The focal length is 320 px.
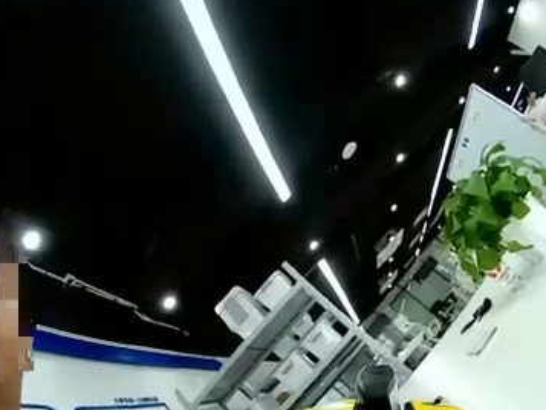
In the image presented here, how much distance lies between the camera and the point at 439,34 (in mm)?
3365

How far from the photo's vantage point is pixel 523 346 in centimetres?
33.1

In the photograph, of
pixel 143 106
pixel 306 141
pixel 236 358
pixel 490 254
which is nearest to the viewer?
pixel 490 254

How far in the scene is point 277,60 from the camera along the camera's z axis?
255.6 centimetres

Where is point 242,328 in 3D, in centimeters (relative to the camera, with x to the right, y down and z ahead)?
(-30.0, 101.8, 261.3)

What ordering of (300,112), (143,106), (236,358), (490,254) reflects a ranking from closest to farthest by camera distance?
(490,254), (143,106), (236,358), (300,112)

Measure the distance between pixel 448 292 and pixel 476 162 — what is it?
404.9 centimetres

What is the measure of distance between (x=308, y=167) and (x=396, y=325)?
10.943ft

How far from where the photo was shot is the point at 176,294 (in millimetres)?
3369

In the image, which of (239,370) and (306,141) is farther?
(306,141)

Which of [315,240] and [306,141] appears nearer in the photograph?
[306,141]

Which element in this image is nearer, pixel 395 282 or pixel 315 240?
pixel 315 240

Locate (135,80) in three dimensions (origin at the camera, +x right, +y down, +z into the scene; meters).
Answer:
(-1.035, -0.890, 2.039)

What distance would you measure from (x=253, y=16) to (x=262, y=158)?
1146 millimetres

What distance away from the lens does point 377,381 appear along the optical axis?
3.92 inches

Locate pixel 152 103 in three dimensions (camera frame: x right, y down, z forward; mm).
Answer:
(-942, -762, 2218)

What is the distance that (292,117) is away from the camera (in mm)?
3023

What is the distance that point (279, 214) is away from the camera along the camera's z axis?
12.253 feet

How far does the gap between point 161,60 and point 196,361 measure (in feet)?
9.129

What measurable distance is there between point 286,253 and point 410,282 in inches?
98.49

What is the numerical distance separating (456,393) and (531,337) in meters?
0.226

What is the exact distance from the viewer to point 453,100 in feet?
14.425

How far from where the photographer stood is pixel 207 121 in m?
2.594
